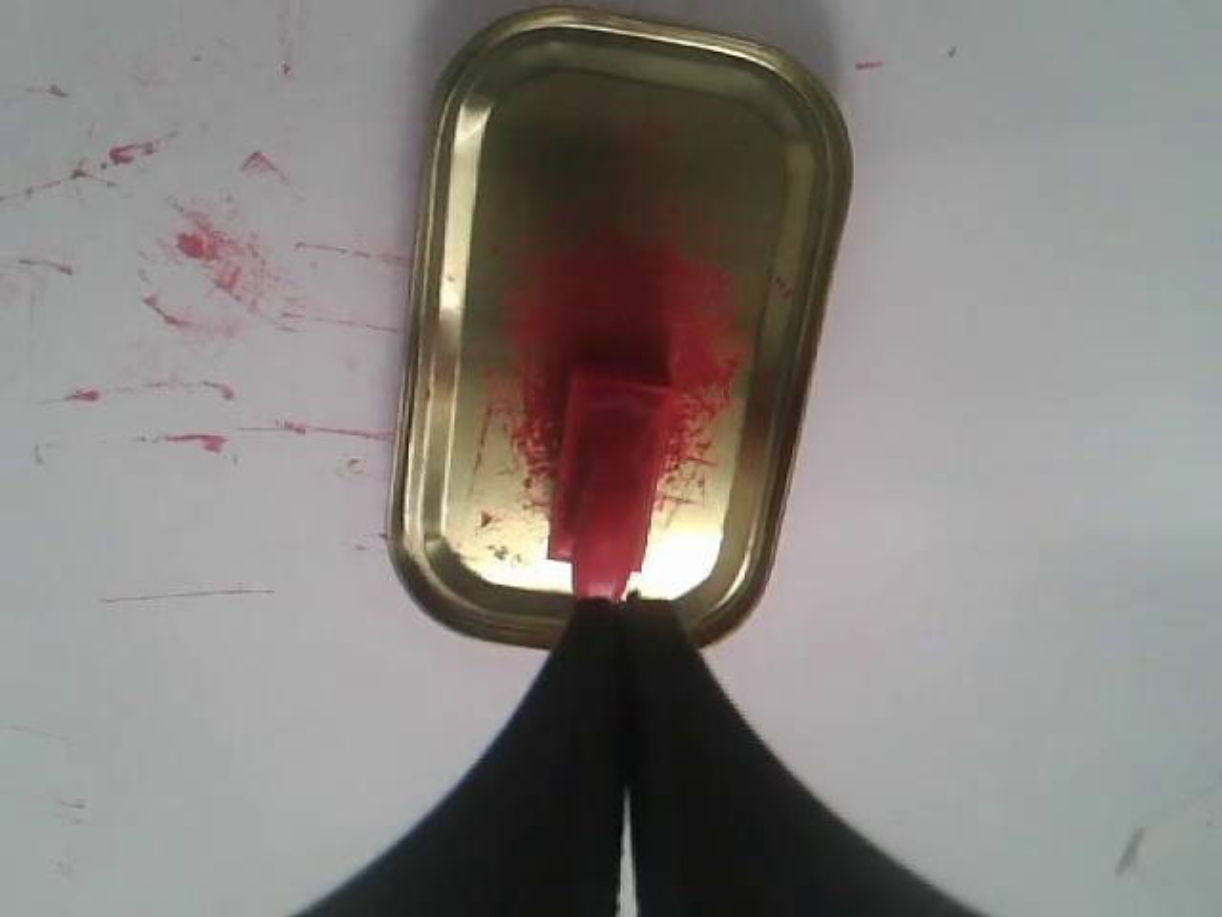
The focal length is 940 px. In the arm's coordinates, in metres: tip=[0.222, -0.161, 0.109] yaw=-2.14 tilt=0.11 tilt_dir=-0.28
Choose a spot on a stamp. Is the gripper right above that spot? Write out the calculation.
Stamp: at (611, 478)
Spot straight below the gripper: (627, 483)
Gap right in the image ~ -0.003 m
Gap up in the image ~ 0.001 m
Image right, in the arm's axes = (cos(yaw), sin(yaw)) = (cos(-2.14), sin(-2.14)) = (-0.539, -0.842)
Image up, in the arm's axes = (-sin(yaw), cos(yaw)) = (0.842, -0.539)
Move = gap right * image right + gap up * image up = -0.003 * (-0.539, -0.842) + 0.001 * (0.842, -0.539) = (0.002, 0.002) m
Target = tip + move = (0.222, -0.161) + (0.002, 0.002) = (0.224, -0.159) m
Length of the move = sqrt(0.002**2 + 0.002**2) = 0.003 m
Lined up (within 0.02 m)? 0.003 < 0.02, so yes
